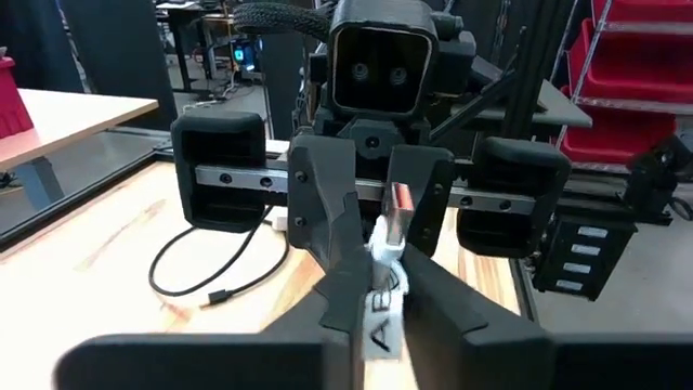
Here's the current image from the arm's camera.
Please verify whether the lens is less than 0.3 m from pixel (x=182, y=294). No
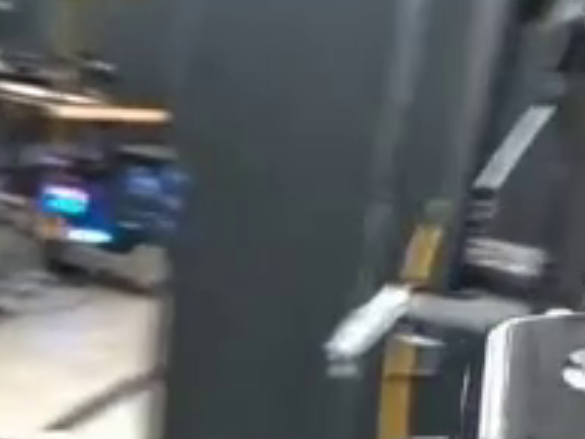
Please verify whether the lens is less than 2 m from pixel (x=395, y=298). Yes
